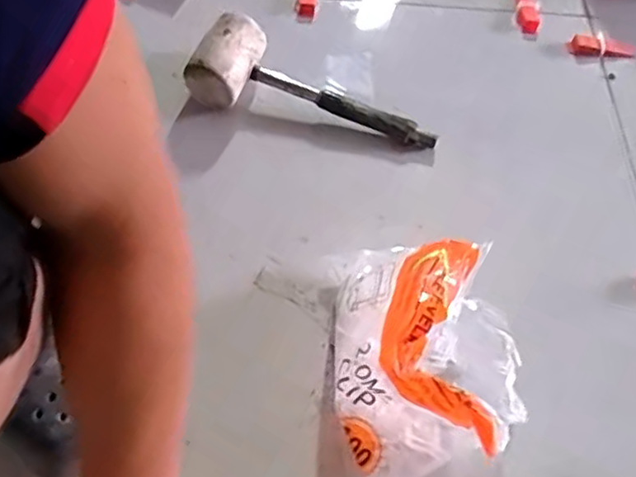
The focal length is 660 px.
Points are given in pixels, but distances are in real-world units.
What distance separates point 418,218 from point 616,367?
235mm

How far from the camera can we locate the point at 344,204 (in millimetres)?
699

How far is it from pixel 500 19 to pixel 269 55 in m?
0.31

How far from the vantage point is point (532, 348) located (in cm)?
63.5

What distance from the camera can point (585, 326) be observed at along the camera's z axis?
652 mm

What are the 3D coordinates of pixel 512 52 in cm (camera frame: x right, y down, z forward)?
(25.1, -24.0, 86.5)

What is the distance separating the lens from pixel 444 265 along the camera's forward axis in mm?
549

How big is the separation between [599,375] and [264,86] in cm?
46.2

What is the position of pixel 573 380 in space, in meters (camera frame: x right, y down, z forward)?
(0.236, 0.132, 0.620)

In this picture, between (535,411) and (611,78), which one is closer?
(535,411)

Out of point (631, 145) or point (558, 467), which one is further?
point (631, 145)

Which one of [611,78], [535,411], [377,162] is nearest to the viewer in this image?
[535,411]

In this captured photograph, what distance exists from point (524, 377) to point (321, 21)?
52.1 centimetres

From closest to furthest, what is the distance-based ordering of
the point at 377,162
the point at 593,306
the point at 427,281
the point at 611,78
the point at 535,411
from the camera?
the point at 427,281 < the point at 535,411 < the point at 593,306 < the point at 377,162 < the point at 611,78

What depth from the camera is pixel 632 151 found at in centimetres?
79.4

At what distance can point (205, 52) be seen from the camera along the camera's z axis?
710 millimetres

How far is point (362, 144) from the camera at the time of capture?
0.75 meters

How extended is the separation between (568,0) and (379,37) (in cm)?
27.2

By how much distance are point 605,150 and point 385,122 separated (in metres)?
0.26

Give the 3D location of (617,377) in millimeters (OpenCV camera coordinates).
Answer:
(277, 129, 624)

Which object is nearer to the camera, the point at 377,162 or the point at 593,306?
the point at 593,306

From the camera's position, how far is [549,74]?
840mm

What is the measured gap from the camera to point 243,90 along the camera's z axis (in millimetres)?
762
